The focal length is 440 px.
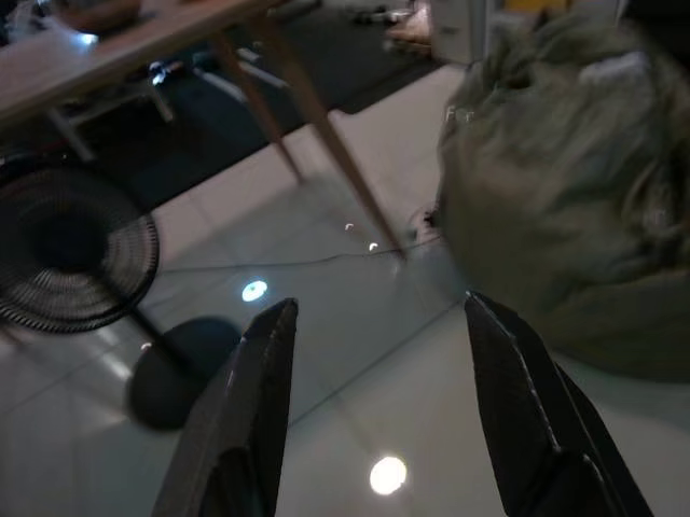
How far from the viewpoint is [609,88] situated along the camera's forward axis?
2.110 ft

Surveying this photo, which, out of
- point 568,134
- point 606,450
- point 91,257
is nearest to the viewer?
point 606,450

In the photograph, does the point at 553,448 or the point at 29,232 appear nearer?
the point at 553,448

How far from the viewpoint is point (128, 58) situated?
0.627m

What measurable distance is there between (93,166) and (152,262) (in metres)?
0.214

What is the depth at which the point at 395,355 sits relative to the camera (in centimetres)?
100.1

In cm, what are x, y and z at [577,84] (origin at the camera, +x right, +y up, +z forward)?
(34.7, 26.5, 67.7)

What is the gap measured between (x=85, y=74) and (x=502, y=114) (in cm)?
66.2

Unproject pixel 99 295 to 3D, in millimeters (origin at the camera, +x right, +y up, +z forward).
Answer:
(-489, -74, 860)

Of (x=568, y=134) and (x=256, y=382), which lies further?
(x=568, y=134)

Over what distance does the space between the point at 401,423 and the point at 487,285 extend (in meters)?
0.324

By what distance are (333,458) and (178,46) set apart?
0.777 meters

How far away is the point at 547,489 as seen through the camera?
0.071 metres

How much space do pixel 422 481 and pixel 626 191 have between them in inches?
23.48

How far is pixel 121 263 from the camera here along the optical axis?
2.881 feet

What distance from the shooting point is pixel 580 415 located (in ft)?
0.237

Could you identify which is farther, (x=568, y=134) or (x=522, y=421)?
(x=568, y=134)

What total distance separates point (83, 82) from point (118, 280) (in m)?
0.398

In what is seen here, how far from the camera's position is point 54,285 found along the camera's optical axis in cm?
82.7

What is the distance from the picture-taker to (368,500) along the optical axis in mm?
809

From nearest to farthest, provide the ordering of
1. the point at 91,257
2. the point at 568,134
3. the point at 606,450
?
1. the point at 606,450
2. the point at 568,134
3. the point at 91,257

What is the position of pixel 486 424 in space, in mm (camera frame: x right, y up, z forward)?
(29, -36, 96)

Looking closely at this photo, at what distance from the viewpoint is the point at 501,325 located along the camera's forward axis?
0.091 meters
